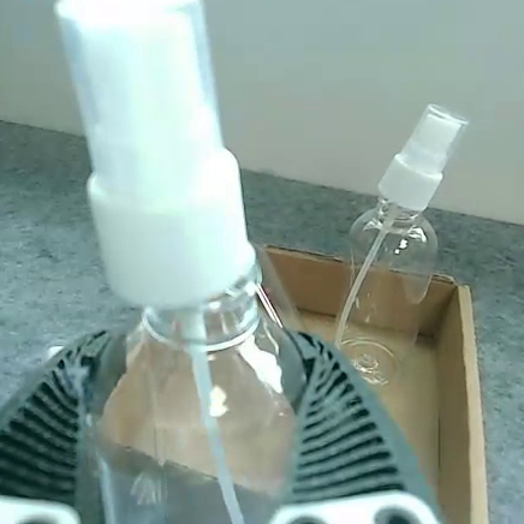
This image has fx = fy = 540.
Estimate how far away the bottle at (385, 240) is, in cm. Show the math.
Physical span ≈ 4.0 cm
Endpoints: (350, 232), (437, 252)
Apparent span = √((437 - 350)² + (252 - 232)²) = 89 px
Depth = focal length × physical span / apparent span = 540 × 4.0 / 89 = 24.3 cm
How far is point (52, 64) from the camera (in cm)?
55.5
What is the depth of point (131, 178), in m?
0.082
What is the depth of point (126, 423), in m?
0.102
